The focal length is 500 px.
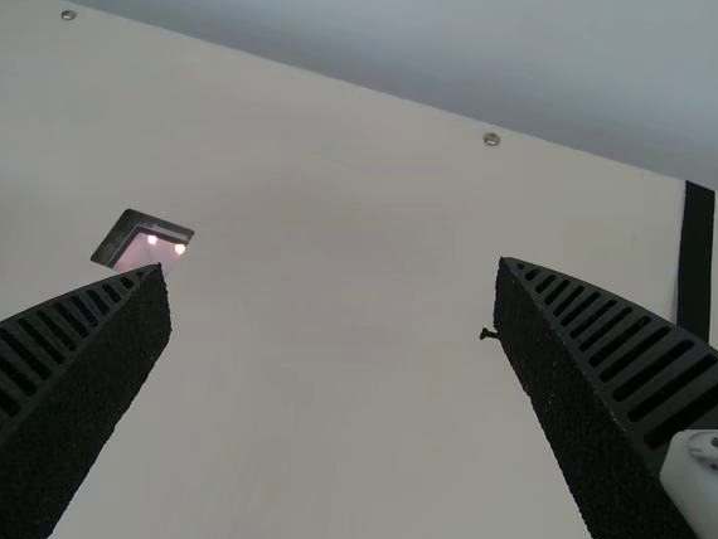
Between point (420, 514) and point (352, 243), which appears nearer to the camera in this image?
point (420, 514)

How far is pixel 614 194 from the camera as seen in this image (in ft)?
1.36

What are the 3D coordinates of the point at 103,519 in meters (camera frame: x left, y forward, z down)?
(0.151, 0.288, 0.148)

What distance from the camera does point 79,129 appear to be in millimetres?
436

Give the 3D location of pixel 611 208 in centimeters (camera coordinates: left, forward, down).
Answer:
(-20.9, 40.6, -5.0)

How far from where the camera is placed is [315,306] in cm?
35.7

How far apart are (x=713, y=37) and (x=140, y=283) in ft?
1.48

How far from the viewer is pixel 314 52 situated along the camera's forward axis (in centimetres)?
51.5

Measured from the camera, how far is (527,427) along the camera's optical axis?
1.044ft

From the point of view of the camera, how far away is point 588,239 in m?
0.39

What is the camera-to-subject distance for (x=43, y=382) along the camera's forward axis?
78 mm

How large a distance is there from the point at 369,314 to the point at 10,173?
32.3 centimetres

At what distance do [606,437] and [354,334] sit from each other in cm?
27.8

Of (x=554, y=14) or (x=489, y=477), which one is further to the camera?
(x=554, y=14)

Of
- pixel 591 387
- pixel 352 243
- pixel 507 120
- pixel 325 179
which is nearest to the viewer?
pixel 591 387

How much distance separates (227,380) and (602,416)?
28.9 centimetres

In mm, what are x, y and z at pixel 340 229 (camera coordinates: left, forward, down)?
(14, 390, -31)

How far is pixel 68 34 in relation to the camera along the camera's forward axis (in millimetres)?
497

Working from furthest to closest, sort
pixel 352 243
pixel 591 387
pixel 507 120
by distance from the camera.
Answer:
pixel 507 120 → pixel 352 243 → pixel 591 387

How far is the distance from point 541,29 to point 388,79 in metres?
0.15

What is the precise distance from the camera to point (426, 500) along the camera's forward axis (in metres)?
0.30

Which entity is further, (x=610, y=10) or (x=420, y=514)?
(x=610, y=10)

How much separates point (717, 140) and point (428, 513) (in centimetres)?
40.4
